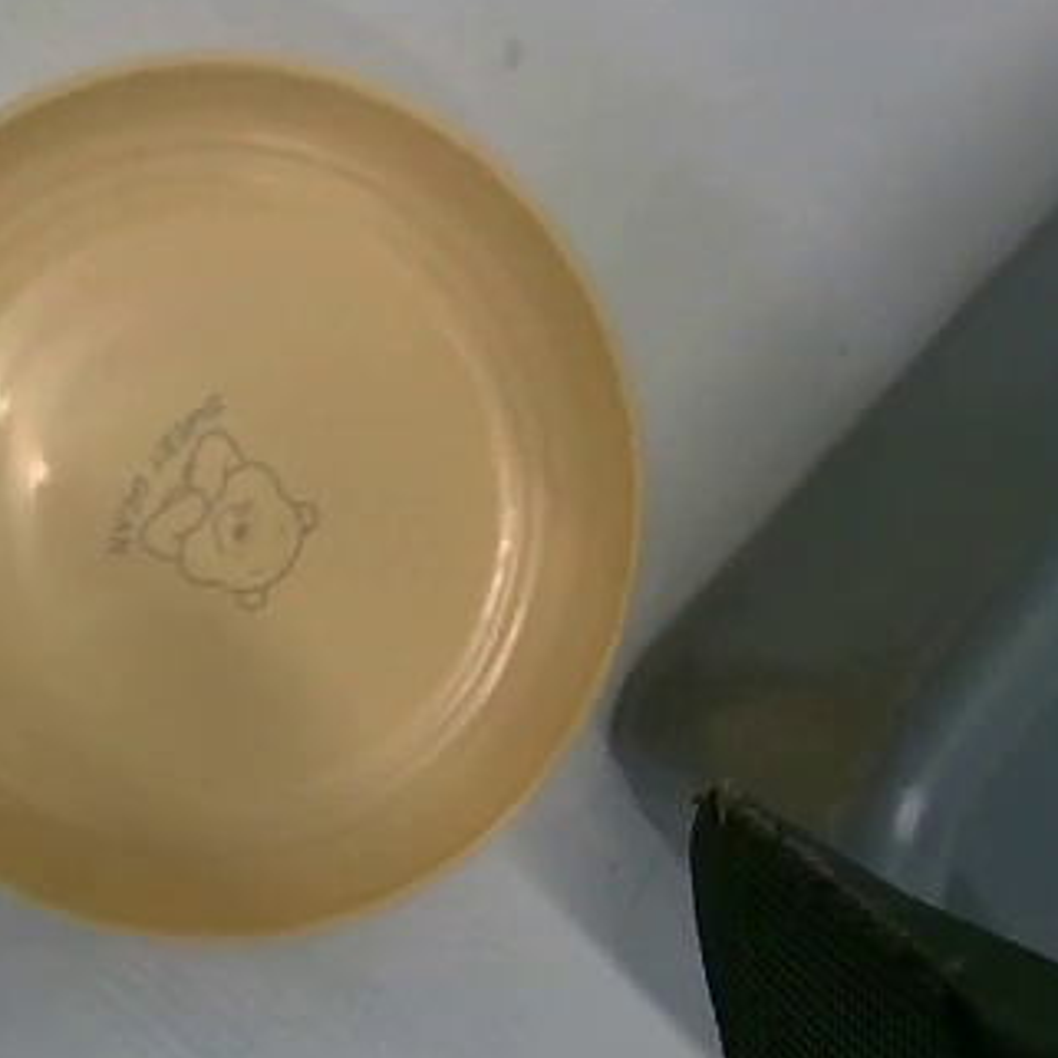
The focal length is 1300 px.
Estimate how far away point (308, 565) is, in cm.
31.8
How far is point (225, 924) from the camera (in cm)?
30.6
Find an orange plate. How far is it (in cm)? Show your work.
Position in the image: (209, 456)
Edge pixels: (76, 86), (351, 912)
Apparent size = √((351 - 76)² + (912 - 86)²) = 871 px
Physical size ≈ 19.5 cm
Depth = focal length · physical size / apparent size = 1300 · 19.5 / 871 = 29.1 cm
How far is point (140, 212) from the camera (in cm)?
28.9
